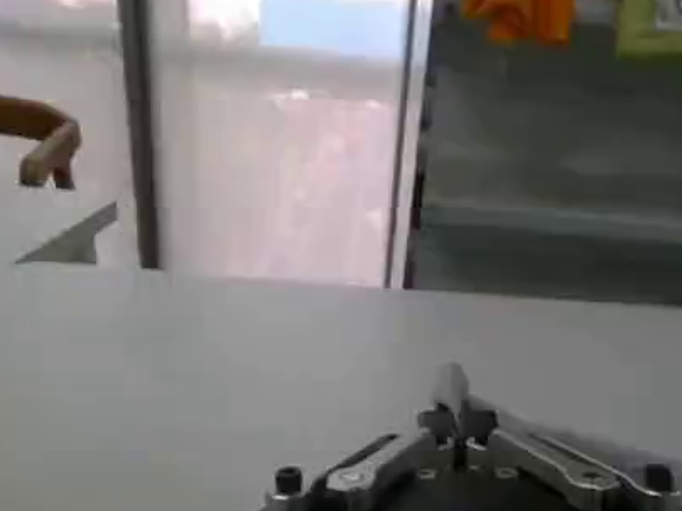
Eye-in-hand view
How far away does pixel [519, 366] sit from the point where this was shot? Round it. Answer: 0.4 m.
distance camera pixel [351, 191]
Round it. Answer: 1.6 m.
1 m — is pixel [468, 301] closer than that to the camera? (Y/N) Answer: Y.
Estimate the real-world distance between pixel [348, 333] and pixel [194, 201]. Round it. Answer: 1.4 m.
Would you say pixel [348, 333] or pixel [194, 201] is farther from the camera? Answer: Pixel [194, 201].
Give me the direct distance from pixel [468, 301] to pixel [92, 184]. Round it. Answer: 1.5 m.
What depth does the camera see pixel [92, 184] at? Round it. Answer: 1.7 m.
